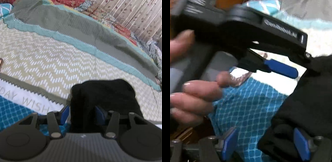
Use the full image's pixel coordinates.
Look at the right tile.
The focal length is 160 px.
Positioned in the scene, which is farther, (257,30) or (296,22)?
(296,22)

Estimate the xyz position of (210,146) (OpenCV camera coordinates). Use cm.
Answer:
(-2.2, 3.5, 8.4)

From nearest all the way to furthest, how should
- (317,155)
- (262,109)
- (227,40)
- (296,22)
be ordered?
(317,155)
(227,40)
(262,109)
(296,22)

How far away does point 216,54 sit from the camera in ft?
0.50

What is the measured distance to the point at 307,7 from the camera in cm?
73.0

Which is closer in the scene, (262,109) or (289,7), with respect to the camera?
(262,109)

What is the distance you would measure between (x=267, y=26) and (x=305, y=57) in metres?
0.06

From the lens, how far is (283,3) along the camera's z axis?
833 mm

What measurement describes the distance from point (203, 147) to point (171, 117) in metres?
0.08

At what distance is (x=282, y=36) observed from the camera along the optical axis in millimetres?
120

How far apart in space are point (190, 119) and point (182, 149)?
7.2 centimetres

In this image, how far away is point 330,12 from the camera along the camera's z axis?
631 millimetres

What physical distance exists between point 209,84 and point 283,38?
7.5 cm

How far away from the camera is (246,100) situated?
328 millimetres

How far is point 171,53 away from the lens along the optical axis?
0.13m

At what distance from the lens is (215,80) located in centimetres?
15.9

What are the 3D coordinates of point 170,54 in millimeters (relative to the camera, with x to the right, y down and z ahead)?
(-71, -24, 133)

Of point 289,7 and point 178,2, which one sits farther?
point 289,7

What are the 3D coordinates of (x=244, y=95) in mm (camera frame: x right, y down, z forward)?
(-15, 29, 348)

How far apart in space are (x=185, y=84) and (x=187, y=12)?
63 mm

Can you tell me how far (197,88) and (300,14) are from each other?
2.431ft

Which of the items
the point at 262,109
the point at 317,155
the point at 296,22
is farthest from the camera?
the point at 296,22

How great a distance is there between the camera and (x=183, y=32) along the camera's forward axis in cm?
12.8
